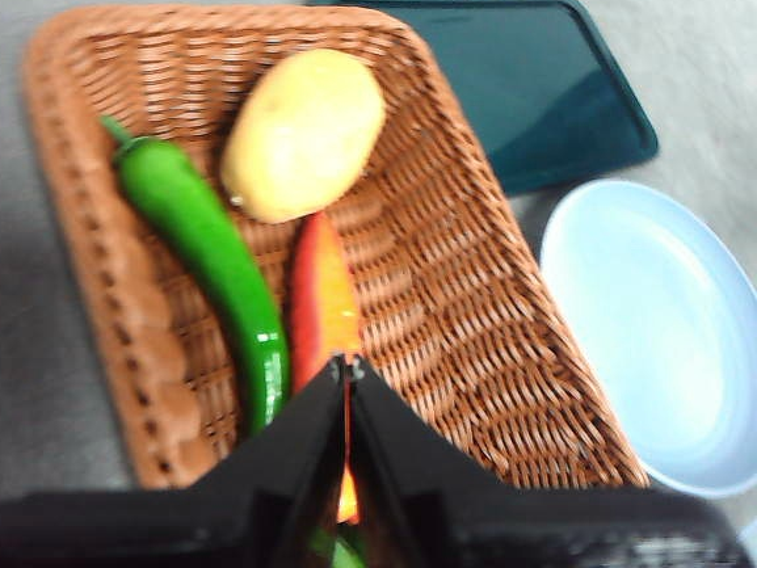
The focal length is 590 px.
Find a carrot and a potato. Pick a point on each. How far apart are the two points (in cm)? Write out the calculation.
Carrot: pixel (326, 299), depth: about 26.1 cm
Potato: pixel (303, 131), depth: about 25.3 cm
Offset across the image: about 7.3 cm
Depth offset = 26.1 - 25.3 = 0.8 cm
Distance = sqrt(offset across the image^2 + depth offset^2) = sqrt(7.3^2 + 0.8^2) = 7.3 cm
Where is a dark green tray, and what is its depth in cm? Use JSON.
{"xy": [549, 84], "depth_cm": 44.4}
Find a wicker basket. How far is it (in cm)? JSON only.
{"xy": [467, 293], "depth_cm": 30.1}
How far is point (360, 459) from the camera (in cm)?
10.6
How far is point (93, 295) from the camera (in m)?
0.20
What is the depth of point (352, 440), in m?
0.11
